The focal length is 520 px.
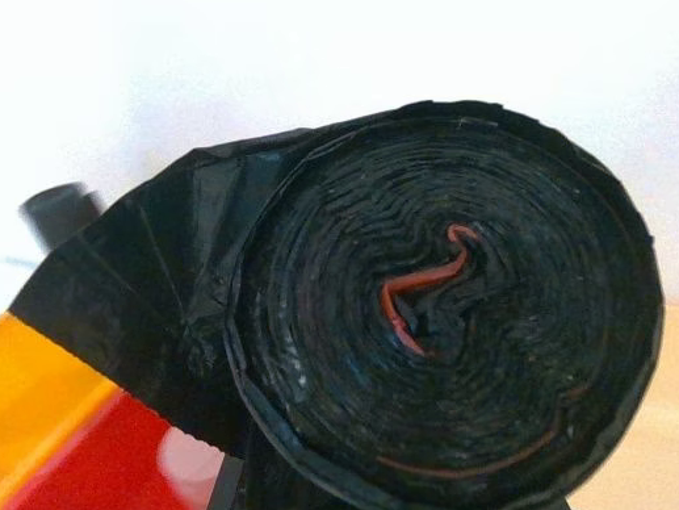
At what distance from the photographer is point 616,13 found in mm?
245

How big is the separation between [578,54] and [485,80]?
52 millimetres

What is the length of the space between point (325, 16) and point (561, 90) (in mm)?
153

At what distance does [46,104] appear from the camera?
1.771 ft

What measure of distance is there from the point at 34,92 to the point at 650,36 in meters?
0.552

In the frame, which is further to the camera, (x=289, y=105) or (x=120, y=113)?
(x=120, y=113)

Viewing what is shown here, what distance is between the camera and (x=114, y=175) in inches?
21.95

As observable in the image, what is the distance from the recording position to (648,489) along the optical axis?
279mm

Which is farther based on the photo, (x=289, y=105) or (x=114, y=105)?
(x=114, y=105)

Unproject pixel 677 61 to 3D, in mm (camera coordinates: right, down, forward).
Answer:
(162, -93, 242)

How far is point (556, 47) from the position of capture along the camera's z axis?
10.54 inches

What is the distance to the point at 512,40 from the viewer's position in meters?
0.277

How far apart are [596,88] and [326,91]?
0.573 ft

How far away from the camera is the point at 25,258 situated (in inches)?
25.98

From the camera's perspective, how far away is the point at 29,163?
24.57 inches

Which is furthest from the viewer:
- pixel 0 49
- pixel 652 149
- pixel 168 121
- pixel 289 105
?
pixel 0 49

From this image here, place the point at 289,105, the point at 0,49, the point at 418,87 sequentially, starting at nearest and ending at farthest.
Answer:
the point at 418,87
the point at 289,105
the point at 0,49

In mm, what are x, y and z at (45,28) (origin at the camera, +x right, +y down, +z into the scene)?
(-266, -205, 473)

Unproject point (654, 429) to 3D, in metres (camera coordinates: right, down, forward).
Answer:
(0.191, 0.106, 0.304)

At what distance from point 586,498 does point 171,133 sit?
425mm

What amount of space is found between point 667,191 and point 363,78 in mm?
194

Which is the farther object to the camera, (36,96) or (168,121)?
(36,96)

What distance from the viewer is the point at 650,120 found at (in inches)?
10.35
